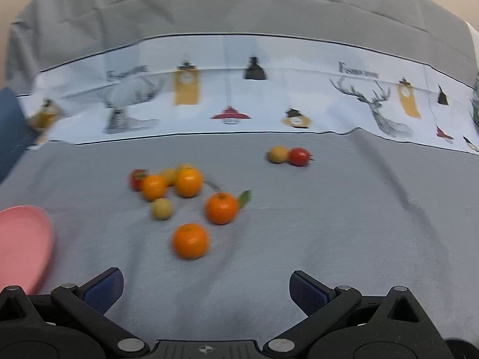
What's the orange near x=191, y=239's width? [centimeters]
3.8

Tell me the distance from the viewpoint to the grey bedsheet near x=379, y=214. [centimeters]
28.8

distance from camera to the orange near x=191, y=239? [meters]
0.260

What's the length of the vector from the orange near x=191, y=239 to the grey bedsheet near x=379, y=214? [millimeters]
249

